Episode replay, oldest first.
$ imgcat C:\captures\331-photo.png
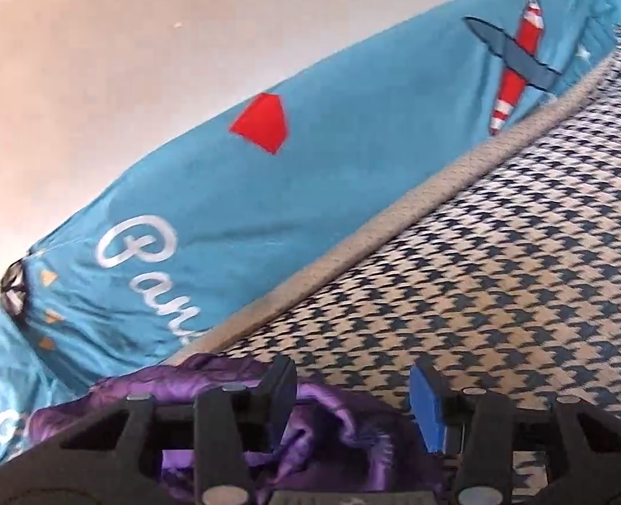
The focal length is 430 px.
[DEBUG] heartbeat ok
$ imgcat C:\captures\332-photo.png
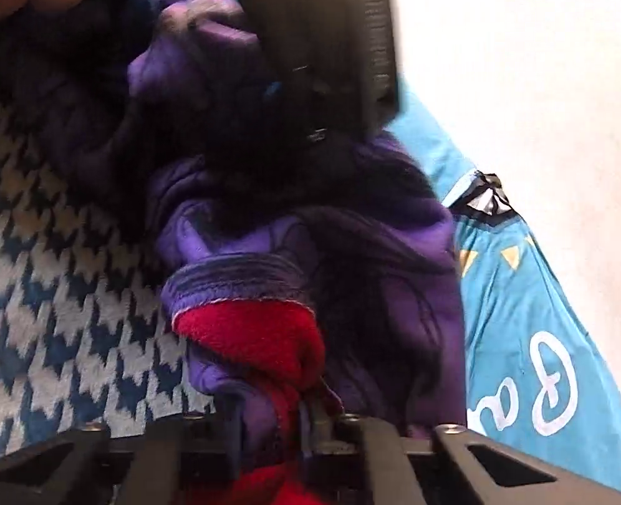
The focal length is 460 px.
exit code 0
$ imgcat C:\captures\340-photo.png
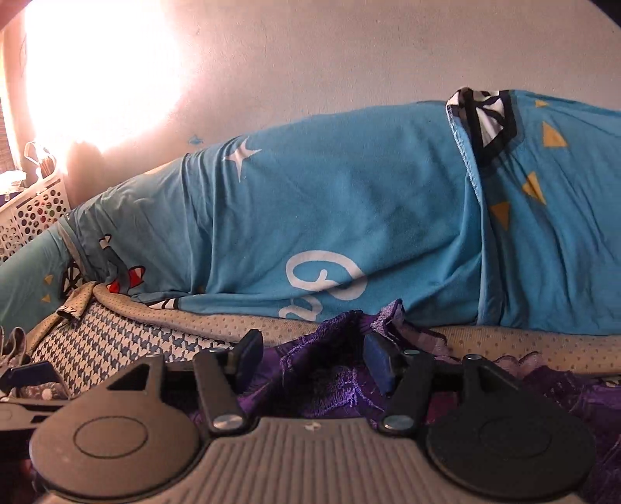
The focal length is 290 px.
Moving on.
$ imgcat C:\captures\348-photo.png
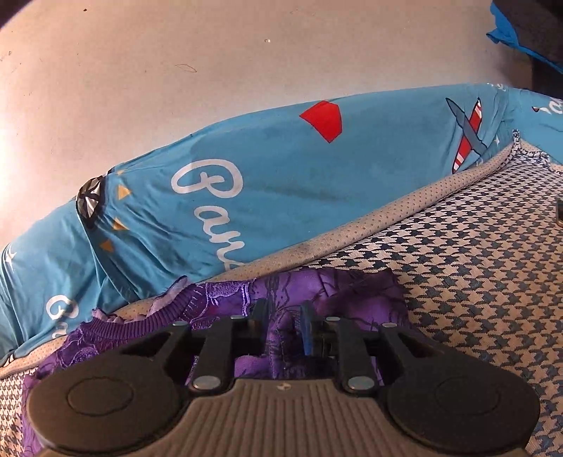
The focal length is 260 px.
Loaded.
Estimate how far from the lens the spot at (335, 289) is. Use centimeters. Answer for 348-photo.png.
24.4 centimetres
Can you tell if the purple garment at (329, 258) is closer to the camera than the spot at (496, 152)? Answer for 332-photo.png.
Yes
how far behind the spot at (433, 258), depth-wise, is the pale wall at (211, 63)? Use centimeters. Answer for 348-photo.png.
4.2 centimetres
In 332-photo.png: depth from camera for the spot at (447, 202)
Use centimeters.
36.6 centimetres
